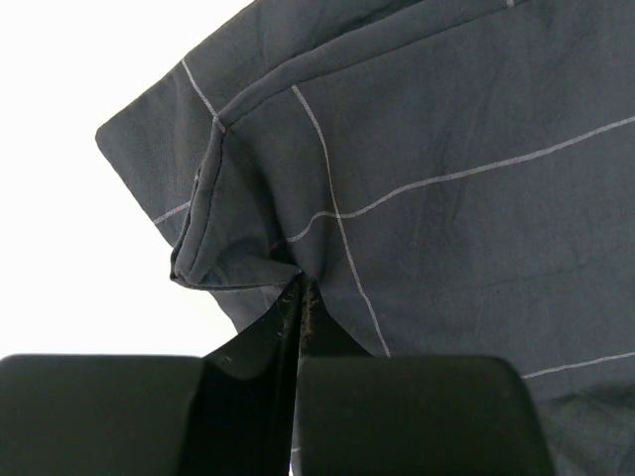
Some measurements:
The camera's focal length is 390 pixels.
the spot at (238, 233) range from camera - 13.9 cm
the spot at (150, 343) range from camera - 17.4 cm
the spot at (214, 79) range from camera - 12.3 cm
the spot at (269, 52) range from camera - 11.8 cm
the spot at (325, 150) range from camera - 12.9 cm
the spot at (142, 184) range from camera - 14.3 cm
